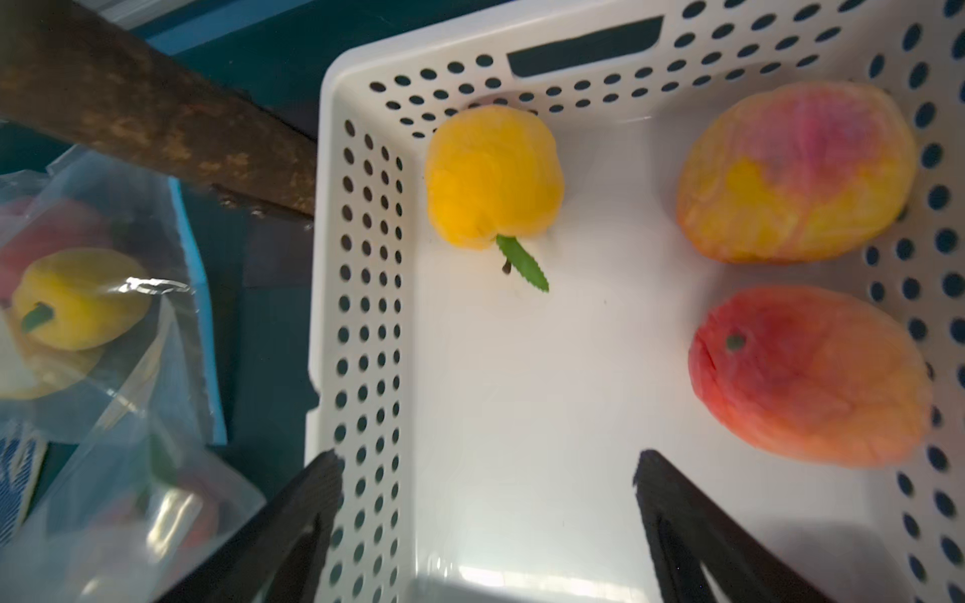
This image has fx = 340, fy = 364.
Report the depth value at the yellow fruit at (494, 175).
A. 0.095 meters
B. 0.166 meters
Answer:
B. 0.166 meters
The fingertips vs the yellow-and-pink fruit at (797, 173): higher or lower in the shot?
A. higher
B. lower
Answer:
B. lower
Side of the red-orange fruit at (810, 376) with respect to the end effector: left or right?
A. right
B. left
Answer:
A. right
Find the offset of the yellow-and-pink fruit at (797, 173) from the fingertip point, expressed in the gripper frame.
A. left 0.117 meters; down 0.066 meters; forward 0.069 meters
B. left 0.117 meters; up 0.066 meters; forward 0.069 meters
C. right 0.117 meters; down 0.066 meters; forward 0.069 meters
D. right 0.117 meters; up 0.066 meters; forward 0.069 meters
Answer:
D. right 0.117 meters; up 0.066 meters; forward 0.069 meters
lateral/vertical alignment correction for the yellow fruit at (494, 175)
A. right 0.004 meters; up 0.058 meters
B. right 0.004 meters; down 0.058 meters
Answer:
A. right 0.004 meters; up 0.058 meters
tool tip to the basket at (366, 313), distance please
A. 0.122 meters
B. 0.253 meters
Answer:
A. 0.122 meters
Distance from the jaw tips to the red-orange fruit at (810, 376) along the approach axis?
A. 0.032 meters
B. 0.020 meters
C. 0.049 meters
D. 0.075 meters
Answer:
A. 0.032 meters
